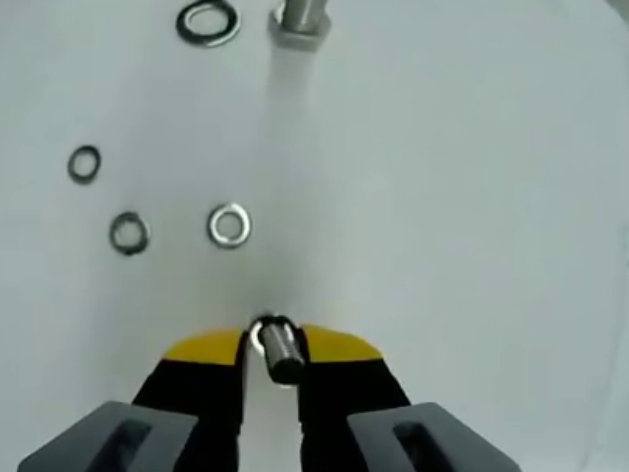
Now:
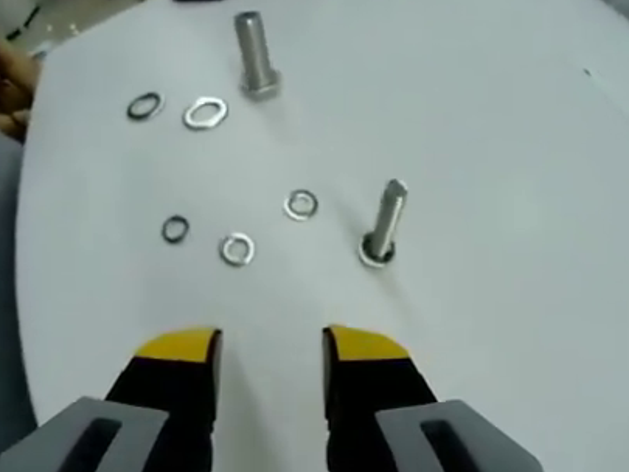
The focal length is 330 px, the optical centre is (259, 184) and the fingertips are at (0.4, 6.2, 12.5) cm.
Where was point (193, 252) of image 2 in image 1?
[91, 207]
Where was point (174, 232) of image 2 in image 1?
[83, 168]
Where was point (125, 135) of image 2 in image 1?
out of view
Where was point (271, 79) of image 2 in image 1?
[312, 28]
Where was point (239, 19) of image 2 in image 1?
out of view
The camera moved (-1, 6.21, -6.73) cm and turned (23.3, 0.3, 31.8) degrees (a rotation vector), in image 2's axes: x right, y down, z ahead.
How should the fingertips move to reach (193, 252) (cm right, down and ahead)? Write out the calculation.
Match in image 1: (91, 207)
Lens distortion: large, but it has little effect on this depth
With the camera's turn undone = (91, 207) rotated by (-23.3, -0.3, -31.8) degrees = (143, 456)
Parallax in y = 456 − 252 = 204 px
Pixels from centre = 456 − 184 = 272 px
Depth = (focal length × move down − pixels from centre × move ahead) ÷ parallax = (330 × 6.21 − 272 × (-6.73)) ÷ 204 = (2049.3 − (-1830.56)) ÷ 204 = 3879.86 ÷ 204 = 19.0 cm
Right of the camera = (x − centre x) × depth ÷ focal length = (193 − 259) × 19.0 ÷ 330 = -3.8 cm
Down from the camera = (y − centre y) × depth ÷ focal length = (252 − 184) × 19.0 ÷ 330 = 3.9 cm
Offset = (right, down, depth) − fingertips = (-3.8, 3.9, 19.0) − (0.4, 6.2, 12.5) = (-4.2, -2.3, 6.5) cm
Would the fingertips close on that exact spot? no
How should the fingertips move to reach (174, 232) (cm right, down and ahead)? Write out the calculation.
Match in image 1: (83, 168)
Lens distortion: large, but it has little effect on this depth
With the camera's turn undone = (83, 168) rotated by (-23.3, -0.3, -31.8) degrees = (118, 414)
Parallax in y = 414 − 232 = 182 px
Pixels from centre = 414 − 184 = 230 px
Depth = (focal length × move down − pixels from centre × move ahead) ÷ parallax = (330 × 6.21 − 230 × (-6.73)) ÷ 182 = (2049.3 − (-1547.9)) ÷ 182 = 3597.2 ÷ 182 = 19.8 cm
Right of the camera ≈ -5.2 cm
Down from the camera ≈ 3.0 cm
Offset = (right, down, depth) − fingertips = (-5.2, 3.0, 19.8) − (0.4, 6.2, 12.5) = (-5.6, -3.2, 7.3) cm
Would the fingertips close on that exact spot? no
